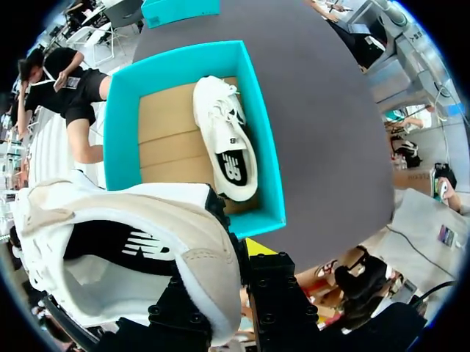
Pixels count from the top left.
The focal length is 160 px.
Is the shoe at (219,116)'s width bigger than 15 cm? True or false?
false
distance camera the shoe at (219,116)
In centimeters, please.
about 27.2 cm
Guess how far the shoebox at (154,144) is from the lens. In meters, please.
about 0.345 m
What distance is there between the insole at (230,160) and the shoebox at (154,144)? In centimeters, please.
about 19.9 cm
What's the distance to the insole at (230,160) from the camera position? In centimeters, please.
about 31.7 cm
